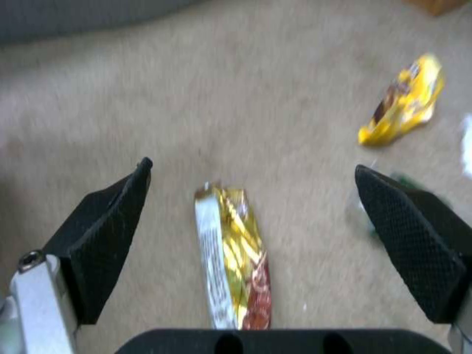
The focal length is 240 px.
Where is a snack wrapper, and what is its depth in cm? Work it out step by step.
Pixel: (233, 255)
Endpoints: (201, 261), (266, 251)
Span in the image = √((266 - 201)² + (261 - 251)²) = 66 px
True span ≈ 6.6 cm
Distance from the camera = focal length · true span / span in the image = 240 · 6.6 / 66 = 24.0 cm
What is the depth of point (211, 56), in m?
0.470
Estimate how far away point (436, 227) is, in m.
0.076
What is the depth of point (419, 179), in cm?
32.4
